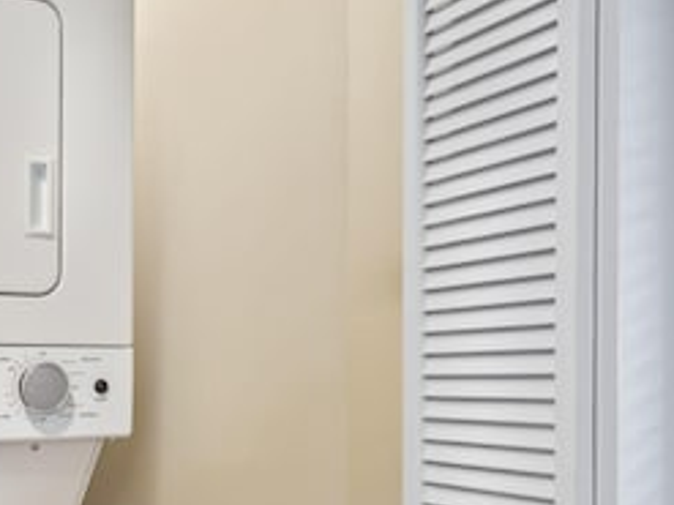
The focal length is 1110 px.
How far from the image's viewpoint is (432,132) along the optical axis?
1.72 meters

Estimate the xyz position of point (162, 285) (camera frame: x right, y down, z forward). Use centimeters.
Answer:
(-40, 7, 250)

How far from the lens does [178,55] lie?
8.28 ft

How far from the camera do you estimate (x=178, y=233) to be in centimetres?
248

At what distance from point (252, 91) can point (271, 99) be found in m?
0.06

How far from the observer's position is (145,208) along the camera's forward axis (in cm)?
257

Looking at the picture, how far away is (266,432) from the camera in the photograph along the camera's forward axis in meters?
2.28

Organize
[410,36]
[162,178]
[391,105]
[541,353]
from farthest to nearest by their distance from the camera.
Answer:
[162,178] → [391,105] → [410,36] → [541,353]

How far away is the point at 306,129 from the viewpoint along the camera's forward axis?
2269 millimetres

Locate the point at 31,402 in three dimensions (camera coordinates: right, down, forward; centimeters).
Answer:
(-55, 27, 194)

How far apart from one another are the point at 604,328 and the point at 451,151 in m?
0.39

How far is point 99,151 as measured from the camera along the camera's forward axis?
2.07 metres

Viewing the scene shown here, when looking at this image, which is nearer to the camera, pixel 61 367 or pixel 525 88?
pixel 525 88

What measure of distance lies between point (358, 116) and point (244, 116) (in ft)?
0.99

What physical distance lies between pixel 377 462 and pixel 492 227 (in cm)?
68

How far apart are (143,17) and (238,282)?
701mm

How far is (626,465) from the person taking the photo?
62.5 inches

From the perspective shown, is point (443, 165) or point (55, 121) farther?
point (55, 121)

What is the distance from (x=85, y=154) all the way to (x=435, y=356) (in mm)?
800

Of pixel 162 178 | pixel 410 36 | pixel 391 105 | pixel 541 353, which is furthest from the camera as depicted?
pixel 162 178

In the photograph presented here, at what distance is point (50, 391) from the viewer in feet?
6.45

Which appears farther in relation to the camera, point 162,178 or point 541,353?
point 162,178

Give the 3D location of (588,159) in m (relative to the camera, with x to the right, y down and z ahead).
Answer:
(0.30, -0.11, 1.42)
